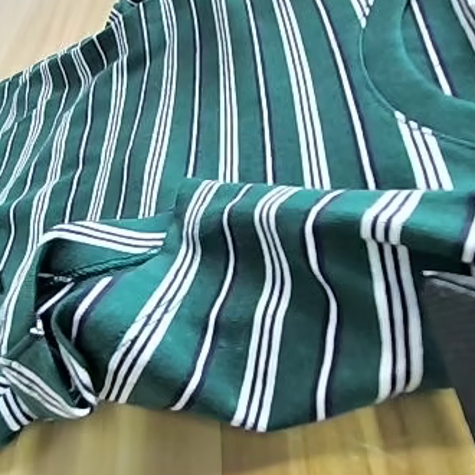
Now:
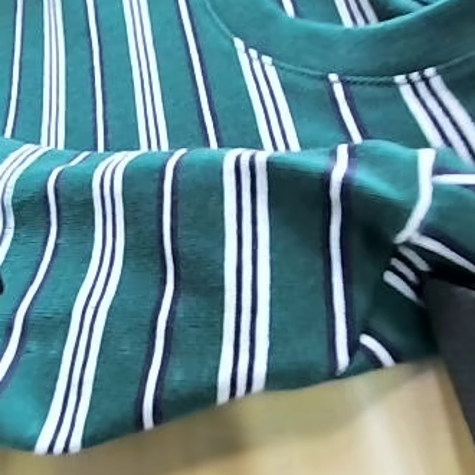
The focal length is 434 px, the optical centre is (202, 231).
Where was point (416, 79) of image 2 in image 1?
moved
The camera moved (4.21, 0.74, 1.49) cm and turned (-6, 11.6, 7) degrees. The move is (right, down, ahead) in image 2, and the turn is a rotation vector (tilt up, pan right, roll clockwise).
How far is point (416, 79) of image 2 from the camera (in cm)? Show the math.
In image 1: it moved, so can't triangulate
Depth by eye ≈ 11.0 cm
